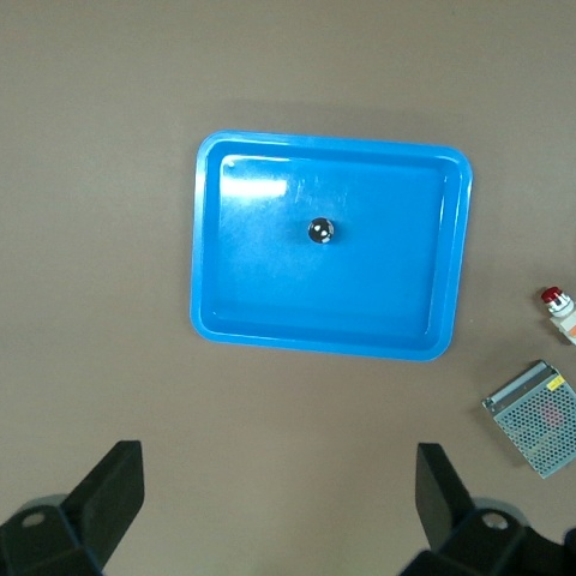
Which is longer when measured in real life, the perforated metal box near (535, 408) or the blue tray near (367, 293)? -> The blue tray.
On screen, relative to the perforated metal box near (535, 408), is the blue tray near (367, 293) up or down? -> Up.
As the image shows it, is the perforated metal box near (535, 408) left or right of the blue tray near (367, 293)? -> Right.
